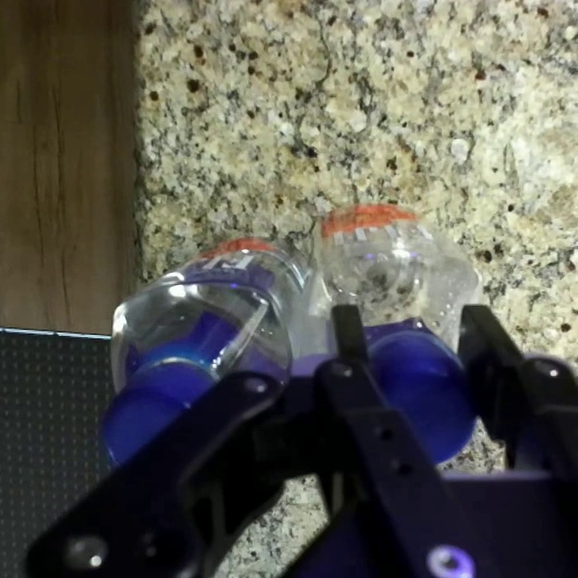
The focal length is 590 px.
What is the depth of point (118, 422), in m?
0.157
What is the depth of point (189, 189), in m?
0.323
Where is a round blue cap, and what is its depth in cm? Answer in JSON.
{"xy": [164, 388], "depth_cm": 15.9}
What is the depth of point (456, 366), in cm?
15.0
